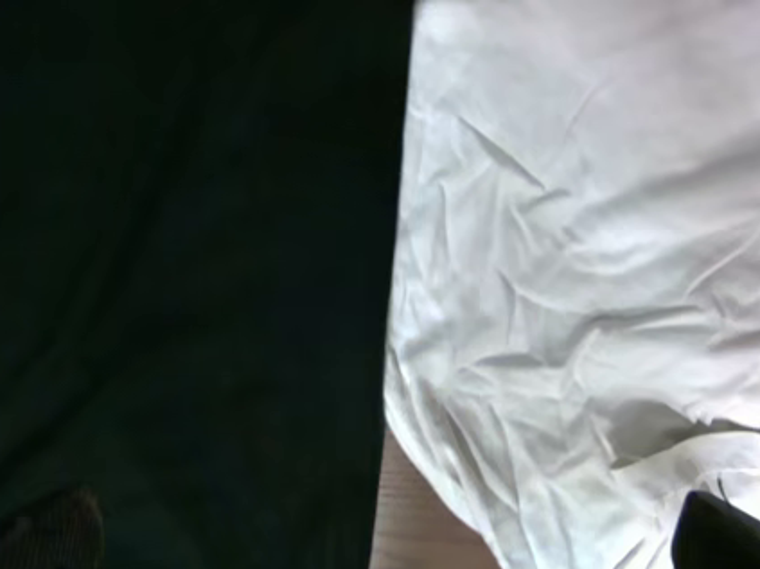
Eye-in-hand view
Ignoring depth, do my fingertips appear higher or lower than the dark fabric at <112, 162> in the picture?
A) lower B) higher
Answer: A
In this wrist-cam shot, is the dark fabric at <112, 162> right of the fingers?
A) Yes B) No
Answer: B
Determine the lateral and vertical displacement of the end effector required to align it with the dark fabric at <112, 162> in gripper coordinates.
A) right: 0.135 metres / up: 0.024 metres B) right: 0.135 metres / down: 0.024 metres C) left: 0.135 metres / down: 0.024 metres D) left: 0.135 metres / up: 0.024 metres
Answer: D
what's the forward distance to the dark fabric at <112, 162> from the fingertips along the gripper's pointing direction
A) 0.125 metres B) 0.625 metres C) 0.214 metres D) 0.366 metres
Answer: C
